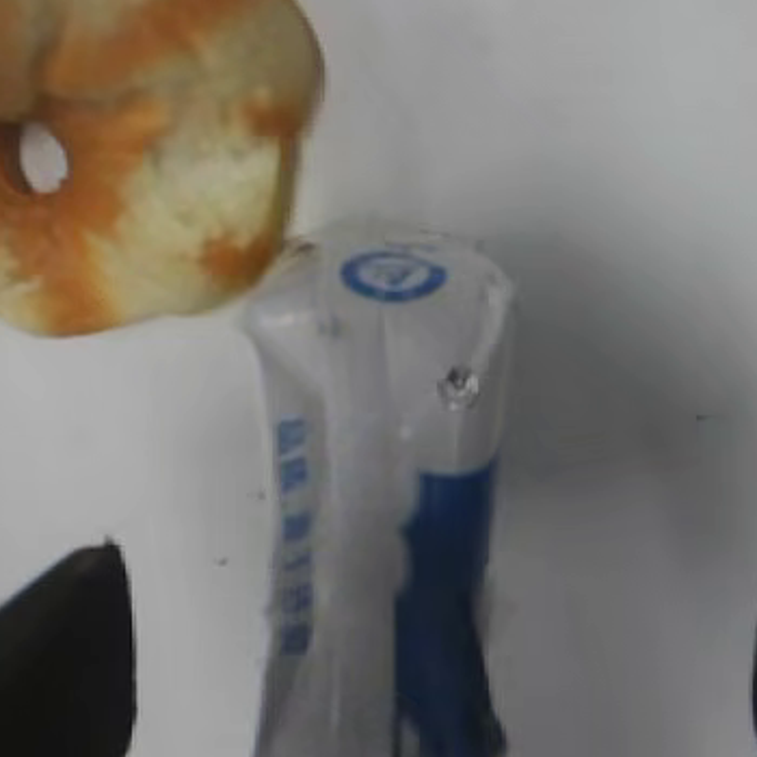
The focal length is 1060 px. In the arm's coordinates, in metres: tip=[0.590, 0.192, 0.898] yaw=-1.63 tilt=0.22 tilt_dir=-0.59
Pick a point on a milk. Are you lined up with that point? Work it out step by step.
Milk: at (388, 552)
Spot straight below the gripper: (432, 588)
Offset right in the picture ≈ -0.005 m
Offset up in the picture ≈ 0.005 m
Picture right, in the arm's axes = (cos(yaw), sin(yaw)) = (cos(-1.63), sin(-1.63)) = (-0.059, -0.998)
Picture up, in the arm's axes = (-sin(yaw), cos(yaw)) = (0.998, -0.059)
Move = offset right * picture right + offset up * picture up = -0.005 * (-0.059, -0.998) + 0.005 * (0.998, -0.059) = (0.005, 0.005) m
Target = tip + move = (0.590, 0.192) + (0.005, 0.005) = (0.595, 0.197) m
Distance to move = sqrt(0.005^2 + 0.005^2) = 0.007 m
Lined up (within 0.02 m)? 0.007 < 0.02, so yes
